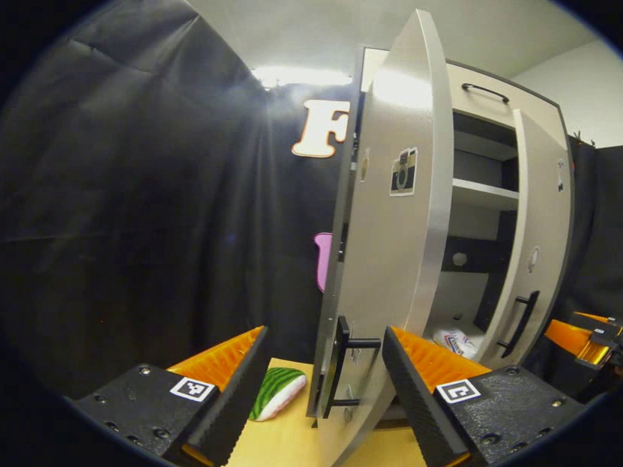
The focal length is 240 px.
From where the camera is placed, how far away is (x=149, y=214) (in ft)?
1.52

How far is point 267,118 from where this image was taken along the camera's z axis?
2.787ft

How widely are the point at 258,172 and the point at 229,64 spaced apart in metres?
0.48

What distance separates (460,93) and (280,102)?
0.71 metres

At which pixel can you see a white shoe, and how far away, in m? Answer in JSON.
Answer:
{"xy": [456, 342], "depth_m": 0.485}

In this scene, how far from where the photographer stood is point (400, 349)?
0.368ft

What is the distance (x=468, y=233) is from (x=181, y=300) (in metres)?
0.86

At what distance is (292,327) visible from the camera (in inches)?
37.24

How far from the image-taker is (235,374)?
0.09 meters

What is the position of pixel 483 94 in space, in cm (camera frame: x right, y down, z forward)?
(36.0, -33.5, 32.7)

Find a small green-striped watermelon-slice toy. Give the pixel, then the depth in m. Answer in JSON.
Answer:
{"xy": [274, 393], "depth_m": 0.594}

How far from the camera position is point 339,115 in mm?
807

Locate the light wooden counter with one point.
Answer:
(286, 451)

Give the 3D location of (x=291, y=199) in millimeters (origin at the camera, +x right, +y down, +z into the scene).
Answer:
(-76, -144, 873)

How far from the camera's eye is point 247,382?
0.09 m

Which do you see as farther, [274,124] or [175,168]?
[274,124]

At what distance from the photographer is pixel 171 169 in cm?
50.3

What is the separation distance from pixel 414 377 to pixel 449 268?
65.0 centimetres

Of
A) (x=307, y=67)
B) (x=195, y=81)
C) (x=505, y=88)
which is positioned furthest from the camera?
(x=307, y=67)

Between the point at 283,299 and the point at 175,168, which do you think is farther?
the point at 283,299
